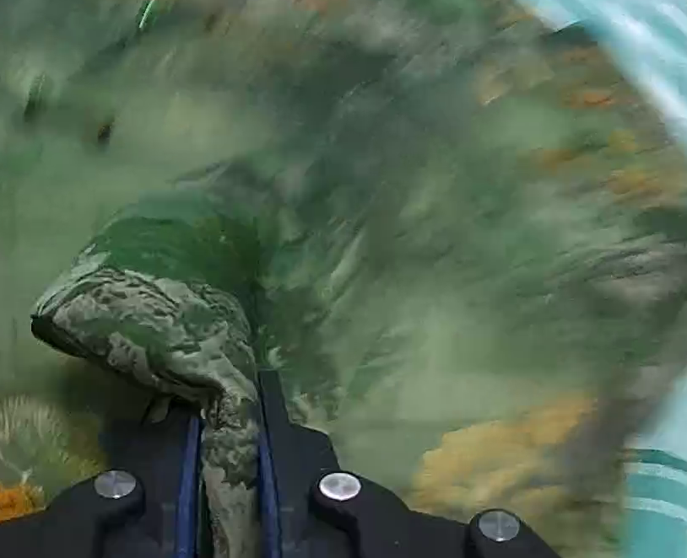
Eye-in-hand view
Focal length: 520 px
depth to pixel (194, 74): 19.8 cm
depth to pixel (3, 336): 12.2 cm
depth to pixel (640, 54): 45.7 cm
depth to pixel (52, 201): 15.0 cm
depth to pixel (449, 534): 7.7 cm
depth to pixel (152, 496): 7.6 cm
